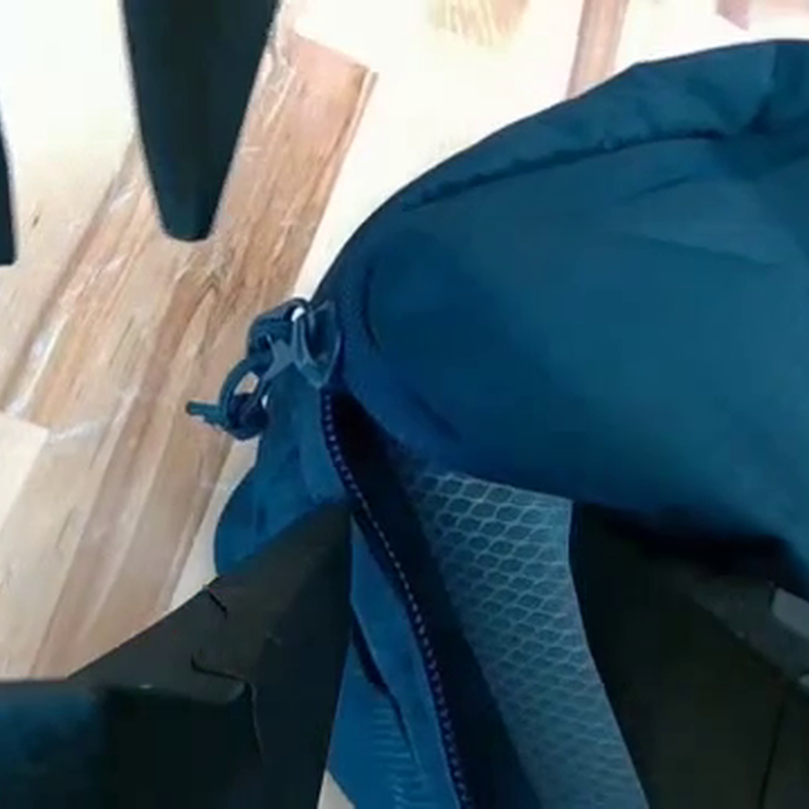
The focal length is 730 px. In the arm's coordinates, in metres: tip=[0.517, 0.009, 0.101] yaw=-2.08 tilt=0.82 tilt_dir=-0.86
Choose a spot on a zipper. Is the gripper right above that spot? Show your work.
Zipper: at (329, 401)
Going straight down, the gripper lands at: (474, 532)
Error right in the image: about -0.022 m
Error up in the image: about 0.020 m
Image right, in the arm's axes = (cos(yaw), sin(yaw)) = (cos(-2.08), sin(-2.08)) = (-0.487, -0.873)
Image up, in the arm's axes = (-sin(yaw), cos(yaw)) = (0.873, -0.487)
Move = error right * image right + error up * image up = -0.022 * (-0.487, -0.873) + 0.020 * (0.873, -0.487) = (0.028, 0.009) m
Goal = tip + move = (0.517, 0.009) + (0.028, 0.009) = (0.545, 0.018) m
Length of the move = sqrt(0.028^2 + 0.009^2) = 0.029 m
Lined up (within 0.02 m)? 0.029 >= 0.02, so no
